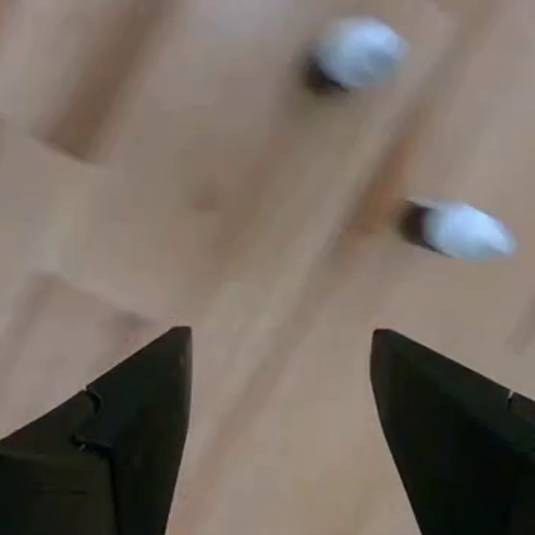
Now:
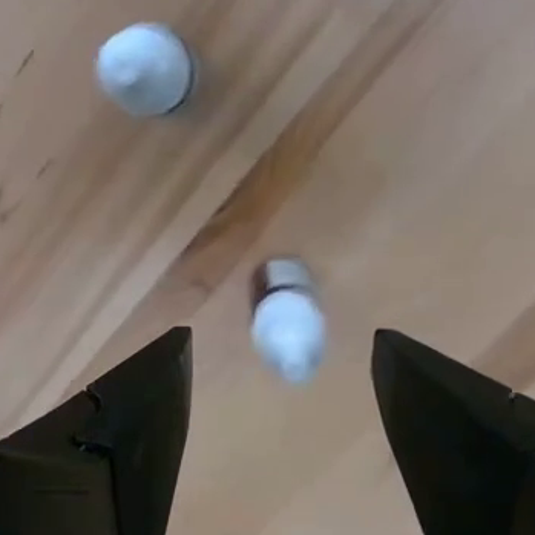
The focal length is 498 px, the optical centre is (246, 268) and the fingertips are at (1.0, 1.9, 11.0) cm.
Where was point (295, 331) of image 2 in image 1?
[481, 221]
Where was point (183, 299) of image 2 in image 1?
[347, 241]
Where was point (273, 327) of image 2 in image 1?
[464, 225]
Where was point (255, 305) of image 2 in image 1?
[411, 227]
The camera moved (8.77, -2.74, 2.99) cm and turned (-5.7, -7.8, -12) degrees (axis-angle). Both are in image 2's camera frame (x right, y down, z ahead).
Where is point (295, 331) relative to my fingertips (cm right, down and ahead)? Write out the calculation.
In image 1: (481, 221)
Lens distortion: small
With the camera's turn undone = (481, 221) rotated by (5.7, 7.8, 12) degrees = (583, 227)
Shift in x = 583 - 295 = 288 px
Pixels from centre = 583 - 246 = 337 px
Depth = (focal length · move right - pixels from centre · move ahead) / shift = (498 · 8.77 - 337 · 2.99) / 288 = (4367.46 - 1007.63) / 288 = 3359.83 / 288 = 11.7 cm
Right of the camera = (x - centre x) · depth / focal length = (295 - 246) · 11.7 / 498 = 1.2 cm
Down from the camera = (y - centre y) · depth / focal length = (331 - 268) · 11.7 / 498 = 1.5 cm
Offset = (right, down, depth) - fingertips = (1.2, 1.5, 11.7) - (1.0, 1.9, 11.0) = (0.2, -0.4, 0.7) cm
Between the fingers? maybe
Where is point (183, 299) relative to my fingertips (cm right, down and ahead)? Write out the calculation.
In image 1: (347, 241)
Lens distortion: small
With the camera's turn undone = (347, 241) rotated by (5.7, 7.8, 12) degrees = (430, 219)
Shift in x = 430 - 183 = 247 px
Pixels from centre = 430 - 246 = 184 px
Depth = (focal length · move right - pixels from centre · move ahead) / shift = (498 · 8.77 - 184 · 2.99) / 247 = (4367.46 - 550.16) / 247 = 3817.3 / 247 = 15.5 cm
Right of the camera = (x - centre x) · depth / focal length = (183 - 246) · 15.5 / 498 = -2.0 cm
Down from the camera = (y - centre y) · depth / focal length = (299 - 268) · 15.5 / 498 = 1.0 cm
Offset = (right, down, depth) - fingertips = (-2.0, 1.0, 15.5) - (1.0, 1.9, 11.0) = (-3.0, -0.9, 4.5) cm
Between the fingers? no
